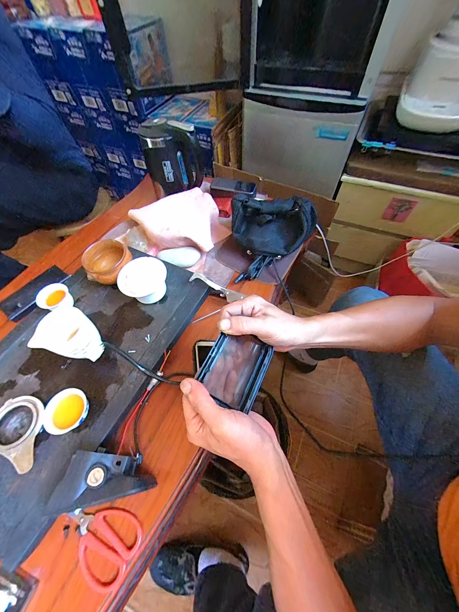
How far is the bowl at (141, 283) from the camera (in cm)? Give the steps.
Edges: (116, 279), (166, 279)
Actual span ≈ 9.9 cm
Span in the image = 166 - 116 = 50 px
Focal length ≈ 230 px
Depth = focal length · actual span / span in the image = 230 · 9.9 / 50 = 45.5 cm
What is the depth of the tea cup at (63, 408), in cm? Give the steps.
Edges: (66, 389), (66, 433)
Actual span ≈ 7.2 cm
Span in the image = 433 - 389 = 44 px
Depth = focal length · actual span / span in the image = 230 · 7.2 / 44 = 37.6 cm
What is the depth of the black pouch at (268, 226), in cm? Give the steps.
Edges: (231, 223), (316, 223)
Actual span ≈ 21.0 cm
Span in the image = 316 - 231 = 85 px
Depth = focal length · actual span / span in the image = 230 · 21.0 / 85 = 56.8 cm
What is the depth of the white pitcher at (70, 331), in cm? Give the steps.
Edges: (27, 343), (103, 343)
Actual span ≈ 13.5 cm
Span in the image = 103 - 27 = 76 px
Depth = focal length · actual span / span in the image = 230 · 13.5 / 76 = 40.9 cm
